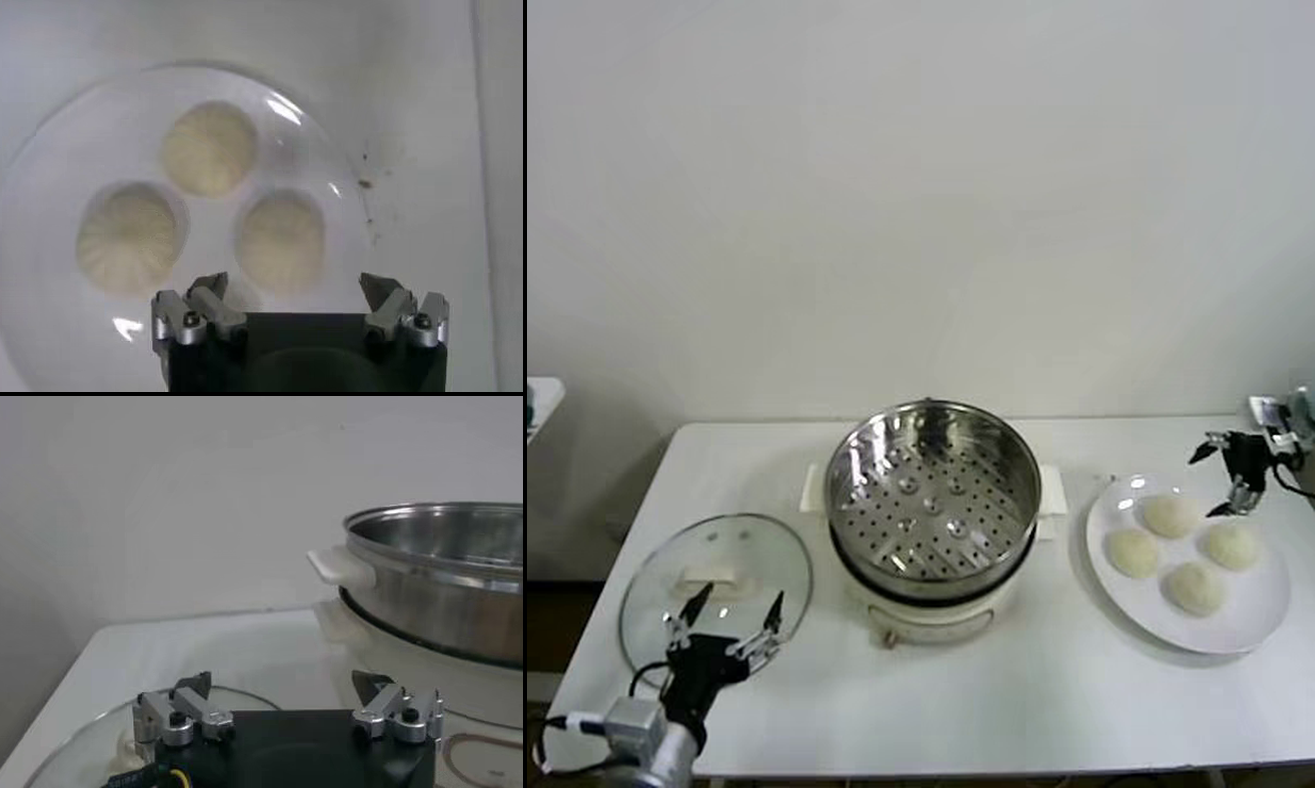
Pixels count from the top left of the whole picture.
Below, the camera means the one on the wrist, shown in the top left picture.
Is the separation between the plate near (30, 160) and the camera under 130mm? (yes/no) no
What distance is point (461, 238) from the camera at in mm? Looks like 373mm.
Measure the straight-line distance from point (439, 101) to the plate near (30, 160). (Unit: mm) Roughly 410mm in a straight line.
